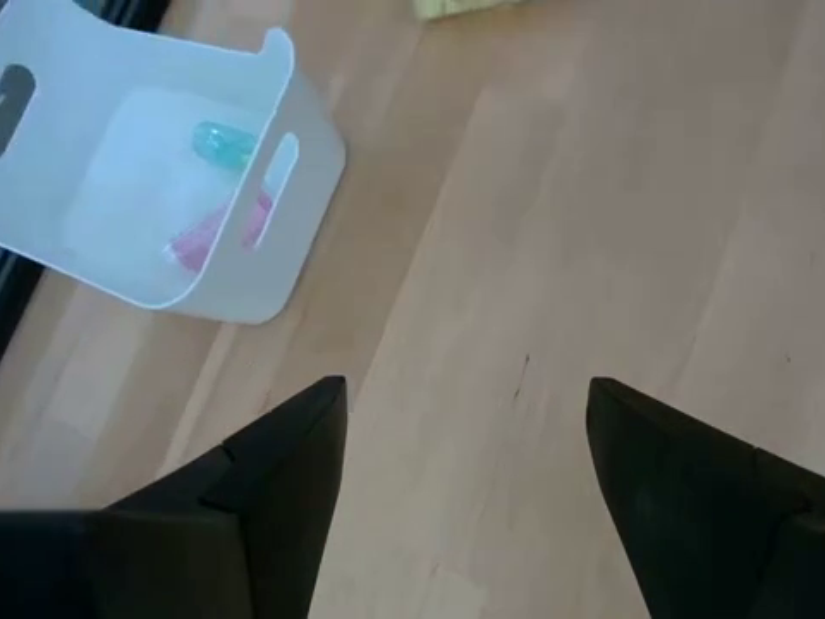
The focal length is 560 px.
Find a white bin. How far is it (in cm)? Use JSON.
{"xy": [93, 186], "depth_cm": 35.3}
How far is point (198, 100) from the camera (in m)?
0.349
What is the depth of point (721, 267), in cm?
25.5
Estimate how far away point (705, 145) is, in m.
0.269
